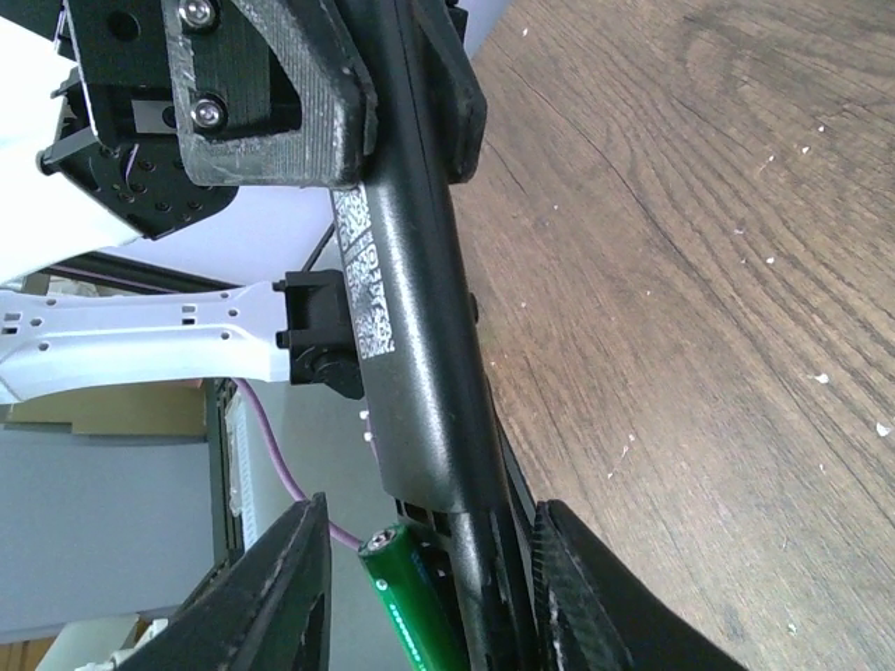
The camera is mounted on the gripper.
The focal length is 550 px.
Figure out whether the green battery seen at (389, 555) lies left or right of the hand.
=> I'd say left.
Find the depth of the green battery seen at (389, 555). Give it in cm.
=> Maybe 9.4 centimeters.
